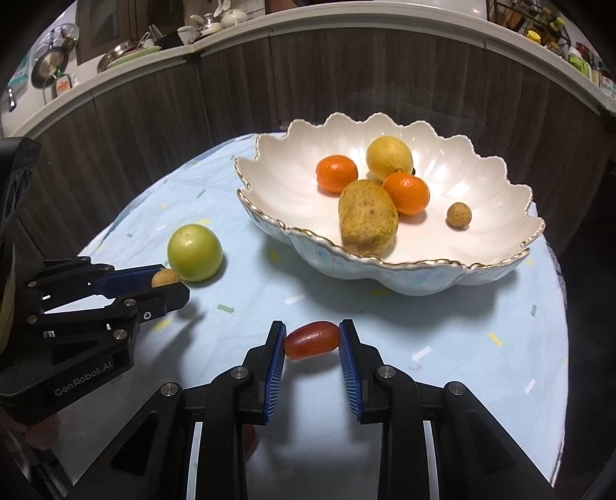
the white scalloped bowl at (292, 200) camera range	9.1 in
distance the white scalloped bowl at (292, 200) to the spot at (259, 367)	7.2 in
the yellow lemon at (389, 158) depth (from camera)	8.7 in
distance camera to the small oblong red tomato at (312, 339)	4.4 in
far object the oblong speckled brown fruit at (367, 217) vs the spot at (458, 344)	the oblong speckled brown fruit at (367, 217)
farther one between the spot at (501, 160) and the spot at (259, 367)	the spot at (501, 160)
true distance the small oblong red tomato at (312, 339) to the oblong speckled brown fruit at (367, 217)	4.0 in
